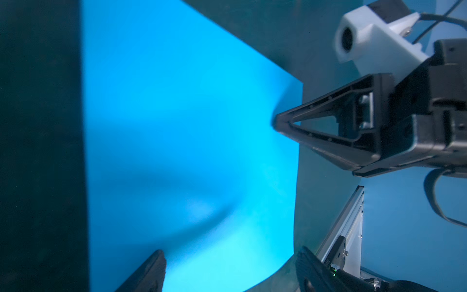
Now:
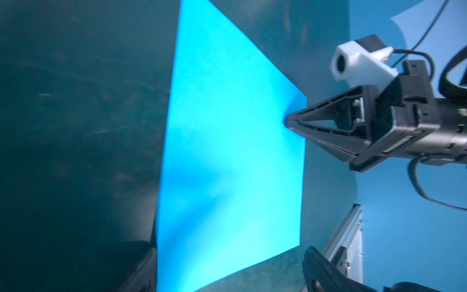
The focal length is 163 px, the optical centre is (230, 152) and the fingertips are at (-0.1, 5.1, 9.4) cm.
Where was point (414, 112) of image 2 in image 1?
[445, 124]
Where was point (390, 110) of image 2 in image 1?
[411, 119]
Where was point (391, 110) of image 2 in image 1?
[412, 121]
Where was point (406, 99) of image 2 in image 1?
[434, 103]
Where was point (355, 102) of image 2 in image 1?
[363, 99]
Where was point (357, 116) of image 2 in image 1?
[364, 118]
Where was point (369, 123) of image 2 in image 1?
[379, 130]
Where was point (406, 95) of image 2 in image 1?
[436, 98]
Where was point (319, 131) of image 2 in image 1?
[314, 138]
